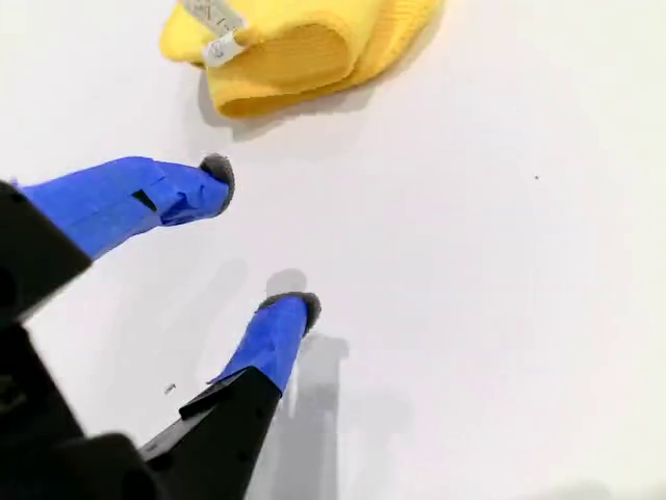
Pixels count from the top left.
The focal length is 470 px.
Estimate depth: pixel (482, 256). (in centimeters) 17.1 centimeters.
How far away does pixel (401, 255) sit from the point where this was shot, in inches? 7.1 inches.
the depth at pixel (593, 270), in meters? 0.156 meters.
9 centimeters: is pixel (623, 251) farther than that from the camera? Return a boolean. True
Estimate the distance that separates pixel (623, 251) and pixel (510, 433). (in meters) 0.070 meters.
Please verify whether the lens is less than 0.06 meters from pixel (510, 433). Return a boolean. False
